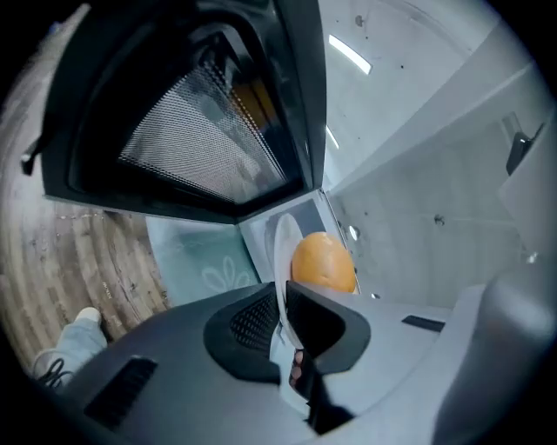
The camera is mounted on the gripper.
Query: distance from camera to the food? In millimeters, please. No need to be exact. Reply in plain English.
Result: I'd say 110 millimetres.
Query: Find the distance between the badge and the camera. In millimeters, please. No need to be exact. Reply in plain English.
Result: I'd need a view that shows the badge, and this one doesn't.
Query: Answer this for the image: the spot at (x=318, y=143) closer to the camera than the spot at (x=237, y=261)? (yes/no)
Result: Yes
Query: From the camera, how far is the spot at (x=187, y=323)? In millimeters, please. No need to be exact. Reply in plain English.
Result: The camera is 40 millimetres from the spot at (x=187, y=323).
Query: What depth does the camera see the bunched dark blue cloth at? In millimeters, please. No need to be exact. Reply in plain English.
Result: I don't see a bunched dark blue cloth.
